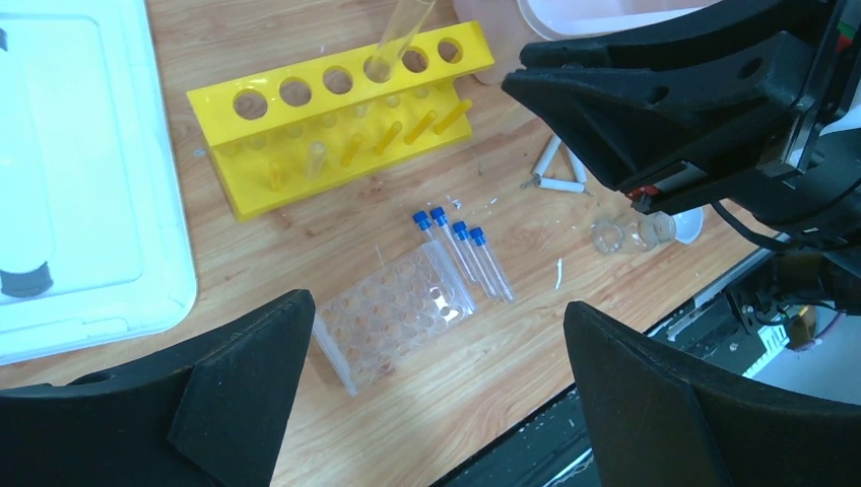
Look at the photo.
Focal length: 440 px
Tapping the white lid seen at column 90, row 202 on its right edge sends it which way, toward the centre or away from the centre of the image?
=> away from the centre
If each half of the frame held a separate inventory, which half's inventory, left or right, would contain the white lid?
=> left
